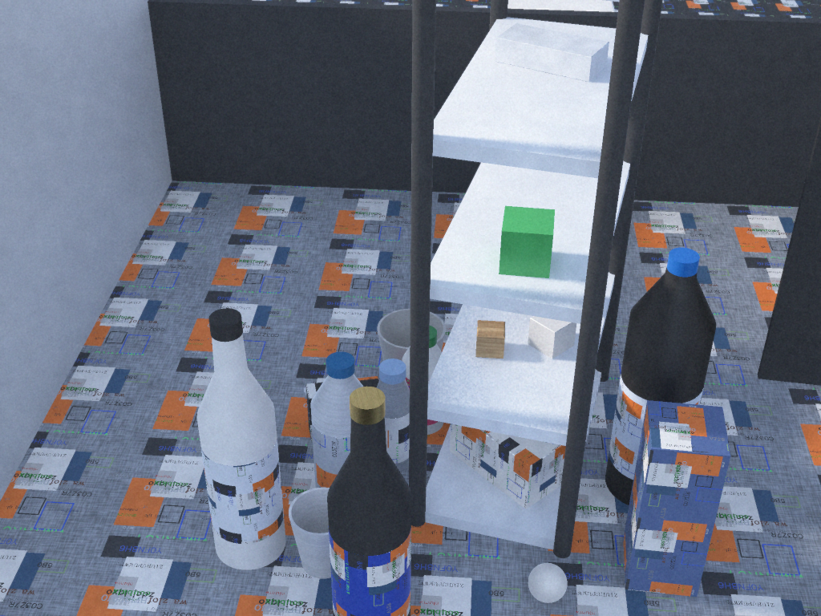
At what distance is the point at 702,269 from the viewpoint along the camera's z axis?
5.317 feet

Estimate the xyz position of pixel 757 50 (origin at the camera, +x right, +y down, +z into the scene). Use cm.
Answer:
(52.7, -39.1, 163.0)

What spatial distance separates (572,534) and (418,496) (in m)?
0.169

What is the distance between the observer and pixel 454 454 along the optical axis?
1.258 metres

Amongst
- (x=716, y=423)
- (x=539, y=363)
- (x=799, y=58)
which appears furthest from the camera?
(x=799, y=58)

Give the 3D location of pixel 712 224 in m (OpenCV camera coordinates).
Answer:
(0.486, -0.135, 1.730)

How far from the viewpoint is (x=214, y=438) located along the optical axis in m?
1.033

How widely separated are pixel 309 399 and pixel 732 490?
0.501m

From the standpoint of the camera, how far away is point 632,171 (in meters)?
1.221

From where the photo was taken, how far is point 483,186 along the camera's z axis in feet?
3.837

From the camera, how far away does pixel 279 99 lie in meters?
1.735

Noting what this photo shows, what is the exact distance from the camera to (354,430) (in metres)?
0.908

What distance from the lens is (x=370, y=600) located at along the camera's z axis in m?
0.990

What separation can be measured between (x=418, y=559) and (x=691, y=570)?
283 mm

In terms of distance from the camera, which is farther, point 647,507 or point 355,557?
point 647,507

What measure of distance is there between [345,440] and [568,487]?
0.238m

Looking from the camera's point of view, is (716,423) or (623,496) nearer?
(716,423)

